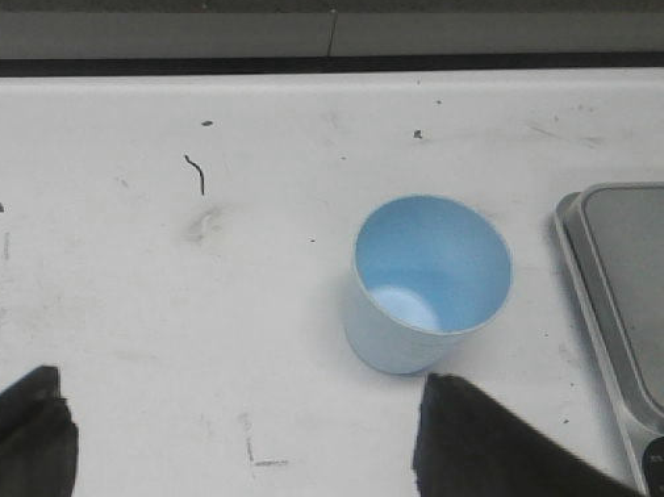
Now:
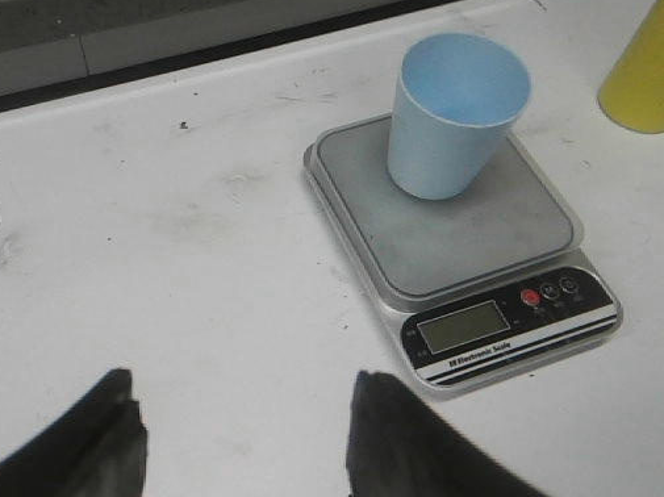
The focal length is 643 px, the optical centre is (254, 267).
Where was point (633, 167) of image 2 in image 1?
out of view
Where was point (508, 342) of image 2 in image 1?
out of view
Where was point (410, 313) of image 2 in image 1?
[659, 433]
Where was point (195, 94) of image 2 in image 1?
[437, 102]
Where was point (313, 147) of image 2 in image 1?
[576, 198]
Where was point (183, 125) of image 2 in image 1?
[417, 134]
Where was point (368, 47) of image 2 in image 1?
[650, 95]
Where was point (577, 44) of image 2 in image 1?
out of view
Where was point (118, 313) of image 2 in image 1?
[307, 326]
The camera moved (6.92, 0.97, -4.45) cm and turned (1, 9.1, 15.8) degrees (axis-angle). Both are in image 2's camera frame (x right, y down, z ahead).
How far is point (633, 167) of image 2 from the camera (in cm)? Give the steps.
Match in image 1: out of view, so can't triangulate
Depth ≈ 49.6 cm
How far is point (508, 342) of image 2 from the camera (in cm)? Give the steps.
Match in image 1: out of view, so can't triangulate
Depth ≈ 39.4 cm
